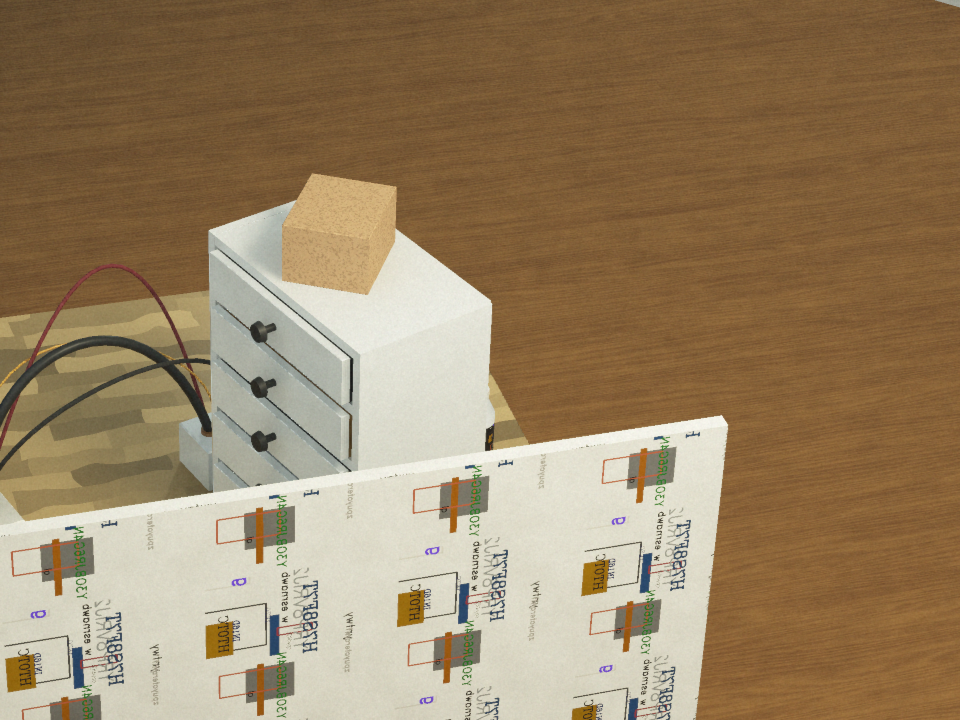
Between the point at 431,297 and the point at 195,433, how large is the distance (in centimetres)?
52.3

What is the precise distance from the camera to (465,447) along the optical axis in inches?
140.18

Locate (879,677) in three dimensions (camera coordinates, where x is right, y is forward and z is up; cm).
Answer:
(67.8, 476.7, -53.9)

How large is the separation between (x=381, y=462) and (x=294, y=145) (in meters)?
2.77

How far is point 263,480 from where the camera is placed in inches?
143.66

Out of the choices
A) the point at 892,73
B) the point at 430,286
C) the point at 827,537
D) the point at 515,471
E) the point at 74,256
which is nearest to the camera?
the point at 515,471

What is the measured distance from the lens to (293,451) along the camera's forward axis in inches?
139.92

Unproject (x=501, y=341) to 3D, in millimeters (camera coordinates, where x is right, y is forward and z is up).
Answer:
(43, 5560, 37)

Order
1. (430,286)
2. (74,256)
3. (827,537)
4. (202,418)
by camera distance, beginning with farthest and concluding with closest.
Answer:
(74,256)
(827,537)
(202,418)
(430,286)

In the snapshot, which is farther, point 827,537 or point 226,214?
point 226,214

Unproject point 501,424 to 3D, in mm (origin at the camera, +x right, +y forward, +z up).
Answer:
(31, 3995, -92)

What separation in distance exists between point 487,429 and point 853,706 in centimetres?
115.2

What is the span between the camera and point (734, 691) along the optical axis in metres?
4.72

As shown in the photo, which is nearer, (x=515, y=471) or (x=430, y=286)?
(x=515, y=471)

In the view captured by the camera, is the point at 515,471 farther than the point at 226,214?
No

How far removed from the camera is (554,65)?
6511mm

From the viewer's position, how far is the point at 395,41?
258.91 inches

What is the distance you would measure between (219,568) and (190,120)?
127.57 inches

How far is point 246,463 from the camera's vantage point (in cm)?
367.3

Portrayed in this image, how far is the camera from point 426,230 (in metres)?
5.89

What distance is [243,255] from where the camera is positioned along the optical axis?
3530mm

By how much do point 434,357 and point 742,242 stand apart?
8.353ft

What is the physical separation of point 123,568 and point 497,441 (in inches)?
39.18
